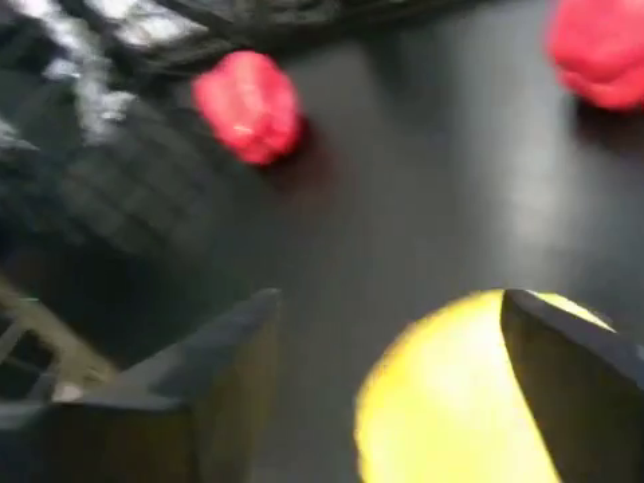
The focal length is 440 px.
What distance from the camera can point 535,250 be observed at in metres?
0.199

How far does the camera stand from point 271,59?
0.469 m

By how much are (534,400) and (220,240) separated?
277mm

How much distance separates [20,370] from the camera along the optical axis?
368 mm

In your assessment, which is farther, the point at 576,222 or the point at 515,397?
the point at 576,222

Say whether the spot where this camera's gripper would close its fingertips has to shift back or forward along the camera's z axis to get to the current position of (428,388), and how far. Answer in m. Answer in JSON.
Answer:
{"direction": "forward", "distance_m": 0.030}

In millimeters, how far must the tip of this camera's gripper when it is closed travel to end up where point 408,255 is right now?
133

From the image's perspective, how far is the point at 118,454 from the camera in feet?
0.156

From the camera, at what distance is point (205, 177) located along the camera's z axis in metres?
0.406

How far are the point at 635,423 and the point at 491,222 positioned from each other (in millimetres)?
171

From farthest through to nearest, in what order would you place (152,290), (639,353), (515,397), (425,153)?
(152,290), (425,153), (515,397), (639,353)

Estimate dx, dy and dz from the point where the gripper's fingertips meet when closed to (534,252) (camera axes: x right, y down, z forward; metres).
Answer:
(0.081, -0.013, 0.092)

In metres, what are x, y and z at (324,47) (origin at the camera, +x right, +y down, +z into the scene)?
(0.003, -0.195, 0.441)

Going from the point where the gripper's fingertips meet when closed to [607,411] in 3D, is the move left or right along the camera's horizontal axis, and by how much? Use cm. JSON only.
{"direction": "right", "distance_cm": 2.5}

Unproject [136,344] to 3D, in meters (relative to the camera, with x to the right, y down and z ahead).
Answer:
(-0.129, 0.072, 0.316)

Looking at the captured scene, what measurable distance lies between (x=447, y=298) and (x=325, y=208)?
4.54 inches

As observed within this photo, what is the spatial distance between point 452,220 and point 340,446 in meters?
0.127

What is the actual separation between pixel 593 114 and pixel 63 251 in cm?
48.1

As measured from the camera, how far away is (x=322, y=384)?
0.219 metres

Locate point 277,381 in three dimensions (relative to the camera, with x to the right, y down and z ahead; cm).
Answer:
(-2.3, 7.4, 23.5)

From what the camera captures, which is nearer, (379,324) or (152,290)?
(379,324)

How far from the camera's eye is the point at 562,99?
9.56 inches

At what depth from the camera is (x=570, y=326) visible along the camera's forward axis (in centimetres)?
7.9

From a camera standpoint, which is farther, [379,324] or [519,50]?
[519,50]

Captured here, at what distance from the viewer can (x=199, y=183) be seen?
40.6 centimetres

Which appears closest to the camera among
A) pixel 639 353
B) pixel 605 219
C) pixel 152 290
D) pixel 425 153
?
pixel 639 353

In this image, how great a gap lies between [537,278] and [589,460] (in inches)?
5.25
